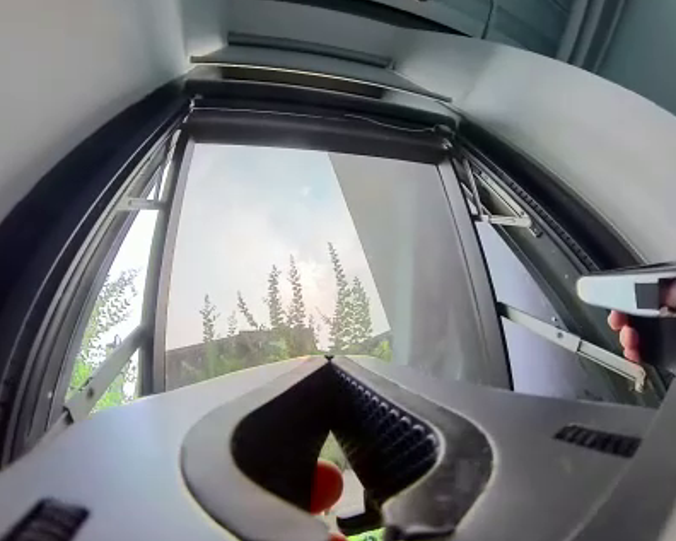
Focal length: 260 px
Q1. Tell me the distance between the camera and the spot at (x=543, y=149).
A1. 43 cm

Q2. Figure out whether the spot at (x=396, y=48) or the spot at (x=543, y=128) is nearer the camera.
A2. the spot at (x=543, y=128)

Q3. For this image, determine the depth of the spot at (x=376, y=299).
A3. 51 cm

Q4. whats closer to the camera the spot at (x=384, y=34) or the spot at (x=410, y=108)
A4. the spot at (x=410, y=108)

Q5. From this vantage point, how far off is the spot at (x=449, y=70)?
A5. 65 cm

